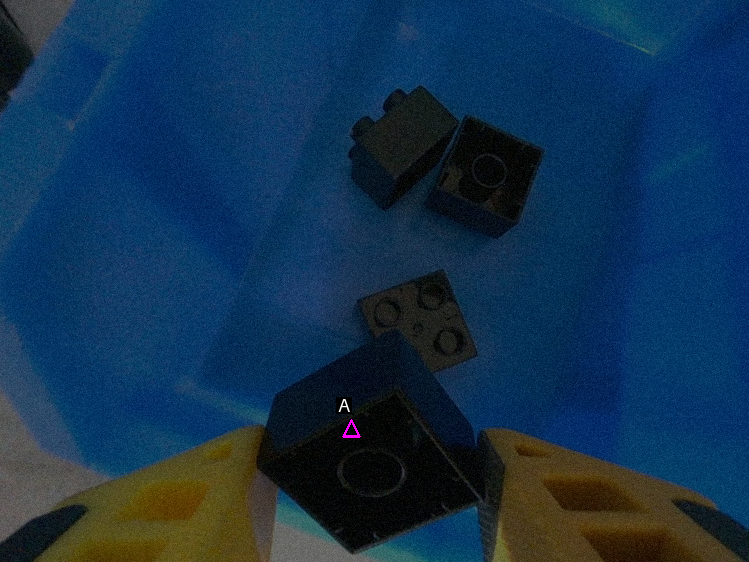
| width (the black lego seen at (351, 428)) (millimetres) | 36 |
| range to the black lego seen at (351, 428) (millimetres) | 83 |
